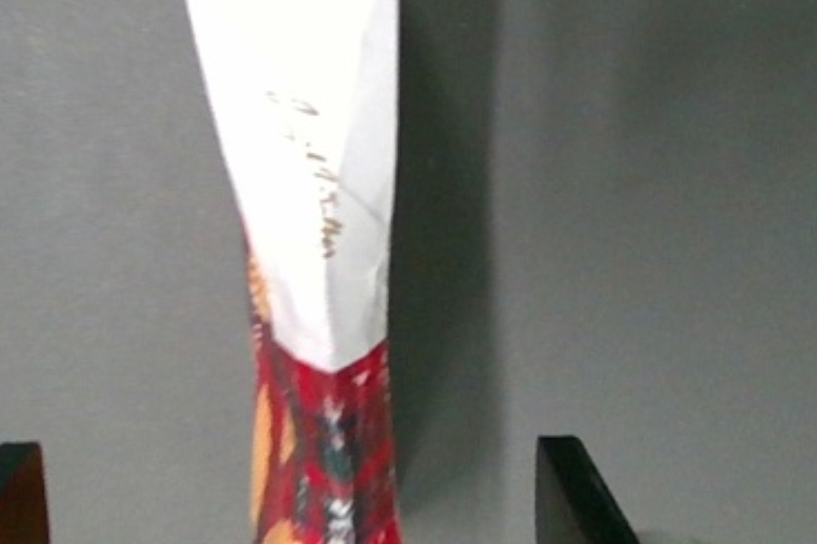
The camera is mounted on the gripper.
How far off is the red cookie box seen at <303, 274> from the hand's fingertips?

Approximately 0.034 meters.

